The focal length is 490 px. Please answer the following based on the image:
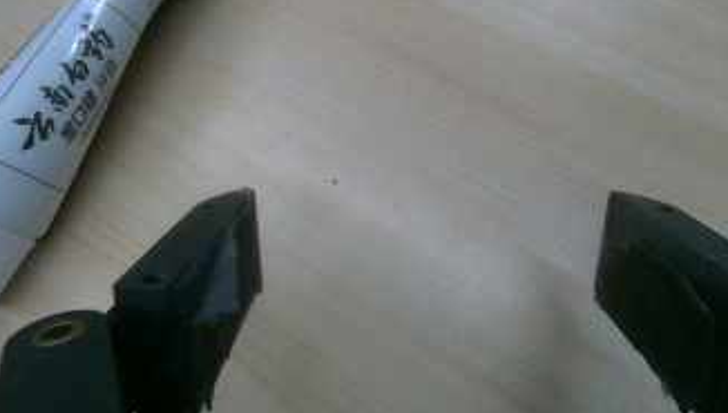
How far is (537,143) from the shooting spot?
0.448ft

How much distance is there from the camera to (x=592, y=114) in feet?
0.45

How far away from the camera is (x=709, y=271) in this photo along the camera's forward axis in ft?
0.21

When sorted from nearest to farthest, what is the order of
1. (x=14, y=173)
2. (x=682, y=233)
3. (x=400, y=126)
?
(x=682, y=233) < (x=14, y=173) < (x=400, y=126)

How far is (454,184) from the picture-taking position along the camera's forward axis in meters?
0.13

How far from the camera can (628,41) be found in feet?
0.48

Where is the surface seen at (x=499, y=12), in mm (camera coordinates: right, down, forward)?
(44, -63, 153)

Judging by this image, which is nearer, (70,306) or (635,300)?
(635,300)

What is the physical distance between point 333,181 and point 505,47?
0.226ft

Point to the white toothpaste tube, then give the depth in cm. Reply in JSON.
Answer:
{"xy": [45, 108], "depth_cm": 11.5}

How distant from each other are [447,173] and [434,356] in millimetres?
49

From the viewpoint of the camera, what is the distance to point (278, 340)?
122mm

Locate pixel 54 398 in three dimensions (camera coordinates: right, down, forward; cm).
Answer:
(-3.2, 2.0, 5.2)

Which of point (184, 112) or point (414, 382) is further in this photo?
point (184, 112)

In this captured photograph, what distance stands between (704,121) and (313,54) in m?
0.12

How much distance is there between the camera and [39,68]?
0.378 feet

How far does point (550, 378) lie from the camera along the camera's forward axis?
11.6 cm

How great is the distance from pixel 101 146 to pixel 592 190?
14.1cm
